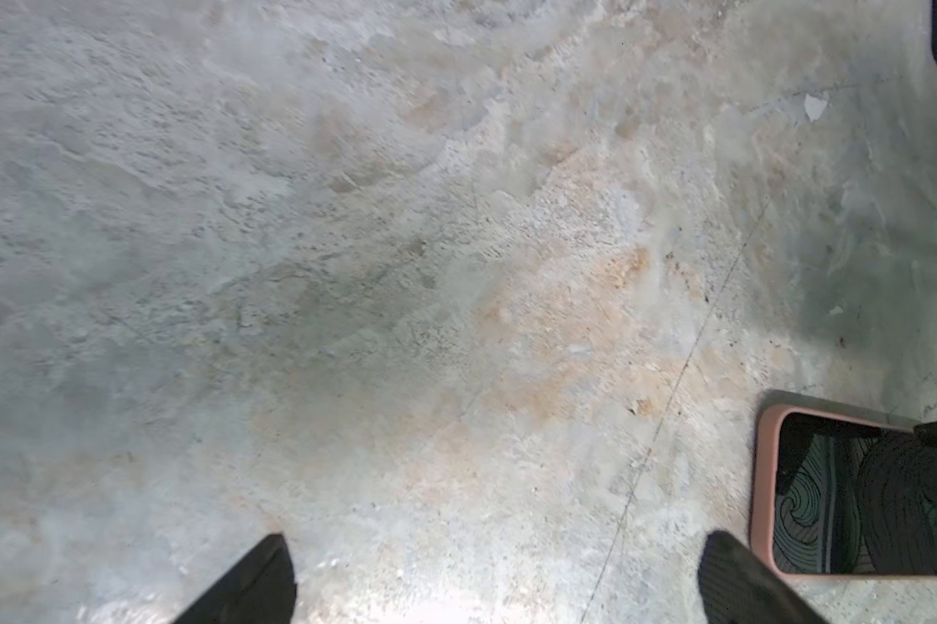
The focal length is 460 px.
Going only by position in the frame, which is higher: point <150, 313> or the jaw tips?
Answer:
Point <150, 313> is higher in the frame.
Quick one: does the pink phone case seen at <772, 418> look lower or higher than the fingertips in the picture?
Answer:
The pink phone case seen at <772, 418> is higher in the picture.
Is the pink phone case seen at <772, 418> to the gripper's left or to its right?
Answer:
Should be right.
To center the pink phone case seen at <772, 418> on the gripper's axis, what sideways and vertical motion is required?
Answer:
Move 14cm to the right and 7cm down.
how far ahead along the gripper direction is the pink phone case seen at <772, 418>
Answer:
11cm or so.
